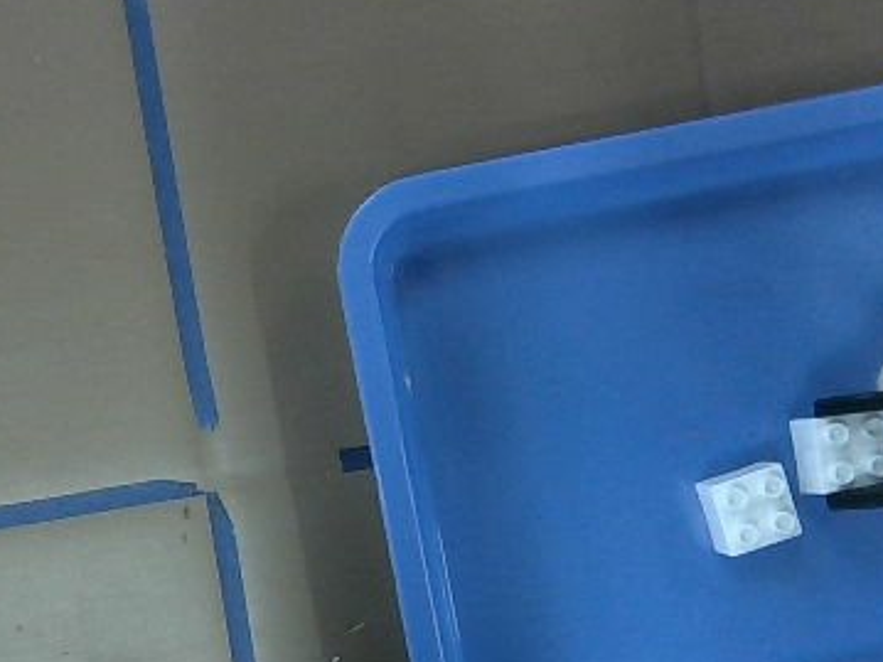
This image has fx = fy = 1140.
In the real world, how wide is the block seen at (746,503), in cm?
=> 3.6 cm
depth from camera for the blue tray
Report lengths in cm.
=> 50.3 cm
What's the range from the camera to the block seen at (746,503), in cm?
=> 48.9 cm
